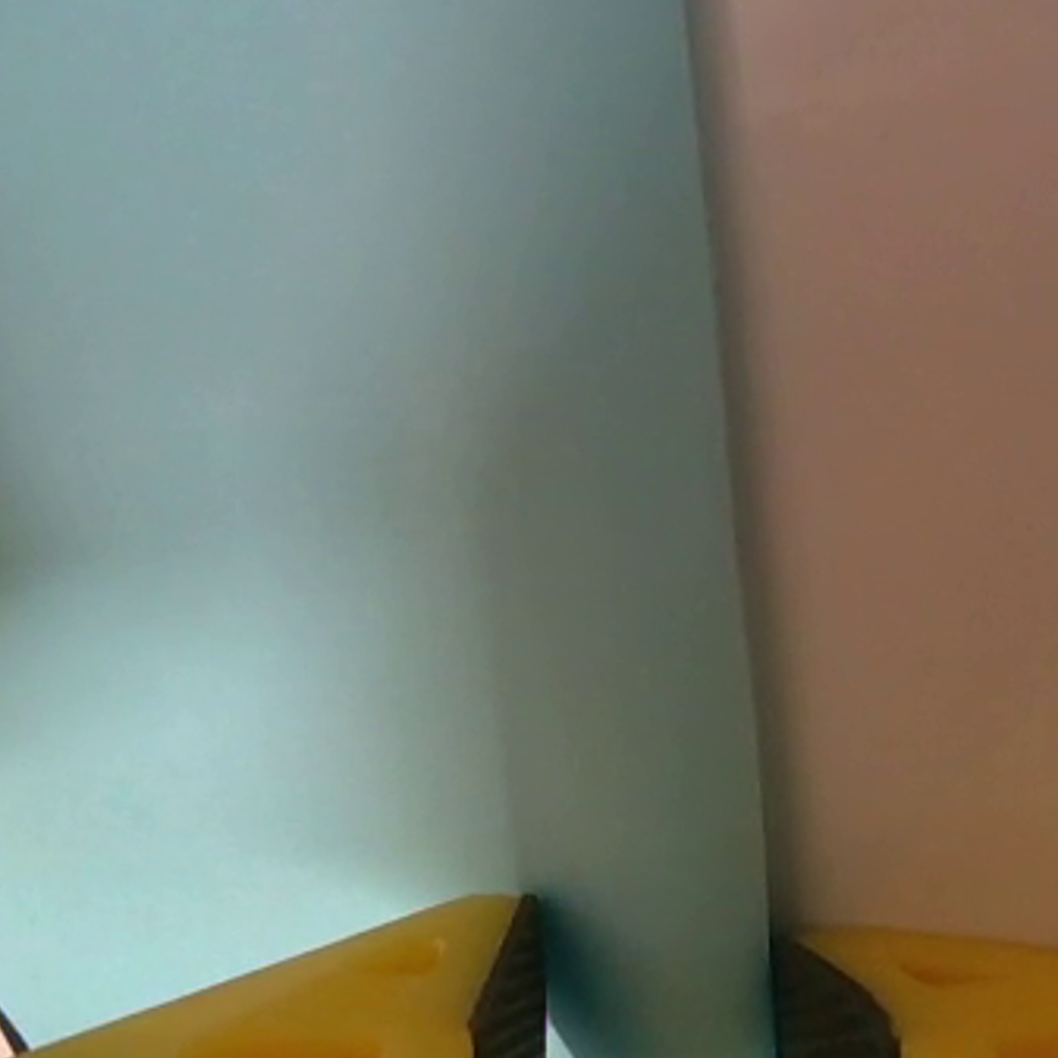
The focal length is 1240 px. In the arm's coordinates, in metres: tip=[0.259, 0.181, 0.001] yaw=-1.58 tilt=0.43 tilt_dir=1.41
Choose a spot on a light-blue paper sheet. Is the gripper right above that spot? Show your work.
Light-blue paper sheet: at (177, 127)
Going straight down, the gripper lands at: (689, 951)
Gap right in the picture: about -0.027 m
Gap up in the picture: about 0.061 m
Picture right, in the arm's axes = (cos(yaw), sin(yaw)) = (cos(-1.58), sin(-1.58)) = (-0.009, -1.000)
Picture up, in the arm's axes = (-sin(yaw), cos(yaw)) = (1.000, -0.009)
Move = gap right * picture right + gap up * picture up = -0.027 * (-0.009, -1.000) + 0.061 * (1.000, -0.009) = (0.061, 0.026) m
Goal = tip + move = (0.259, 0.181) + (0.061, 0.026) = (0.320, 0.207) m
Length of the move = sqrt(0.061^2 + 0.026^2) = 0.066 m
Lined up (within 0.02 m)? 0.066 >= 0.02, so no
